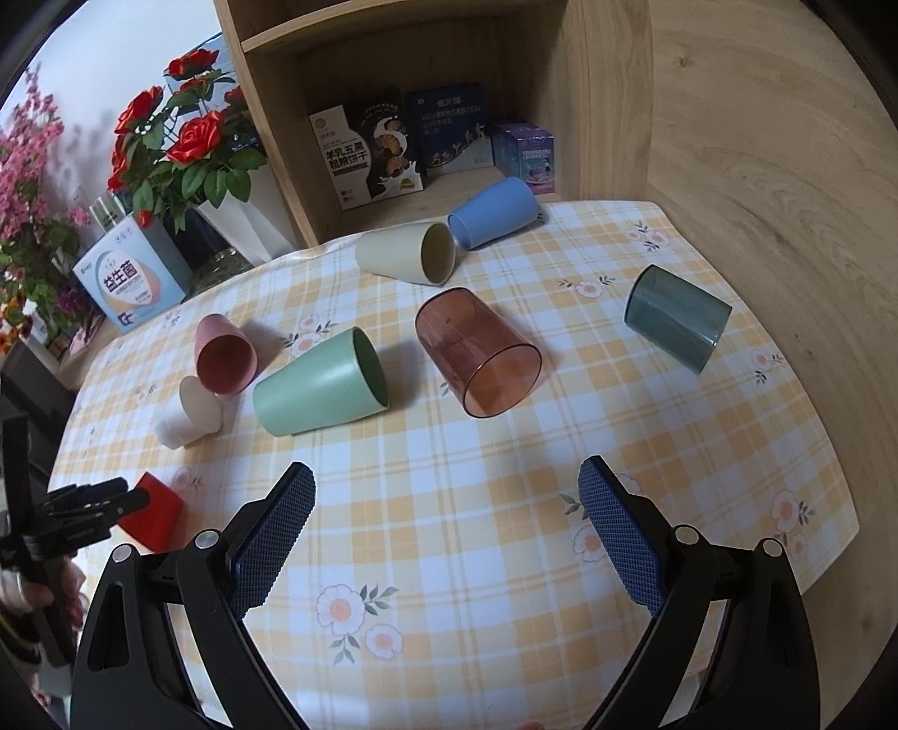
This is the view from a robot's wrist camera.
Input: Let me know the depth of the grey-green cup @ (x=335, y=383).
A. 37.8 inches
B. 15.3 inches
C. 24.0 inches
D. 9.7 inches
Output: D
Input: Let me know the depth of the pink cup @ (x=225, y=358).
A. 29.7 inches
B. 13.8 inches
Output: B
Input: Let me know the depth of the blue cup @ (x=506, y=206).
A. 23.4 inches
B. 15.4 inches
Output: B
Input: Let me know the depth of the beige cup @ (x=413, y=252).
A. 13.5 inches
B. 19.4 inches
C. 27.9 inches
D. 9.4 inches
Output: A
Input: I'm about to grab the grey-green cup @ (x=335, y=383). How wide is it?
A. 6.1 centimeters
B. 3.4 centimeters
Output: A
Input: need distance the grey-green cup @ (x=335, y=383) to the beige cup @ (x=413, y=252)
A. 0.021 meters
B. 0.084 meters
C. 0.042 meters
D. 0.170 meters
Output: D
